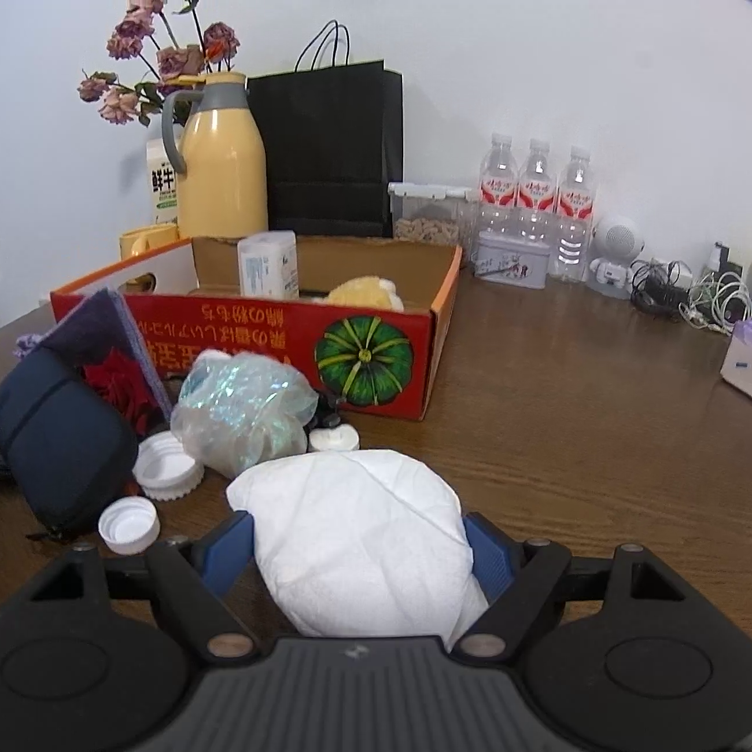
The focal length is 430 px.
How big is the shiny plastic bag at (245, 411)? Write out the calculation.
Actual size ≈ 6.0 cm
Edges: (222, 474), (267, 357)
Size in pixels = √((267 - 222)² + (474 - 357)²) = 125 px
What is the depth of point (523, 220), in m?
0.59
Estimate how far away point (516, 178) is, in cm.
57.9
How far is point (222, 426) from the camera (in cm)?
18.5
